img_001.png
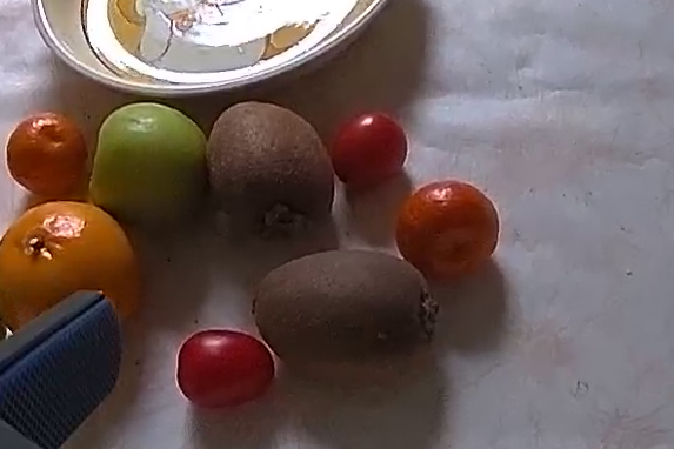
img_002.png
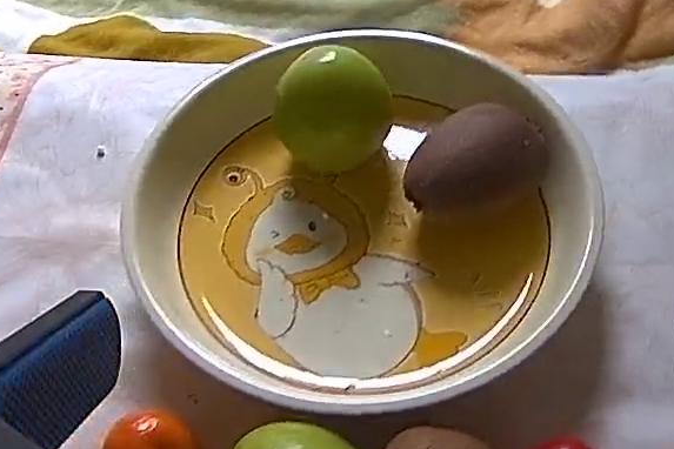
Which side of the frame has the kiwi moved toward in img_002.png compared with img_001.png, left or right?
Right
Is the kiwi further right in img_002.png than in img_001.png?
Yes
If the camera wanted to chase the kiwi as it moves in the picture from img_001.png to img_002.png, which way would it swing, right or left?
Right
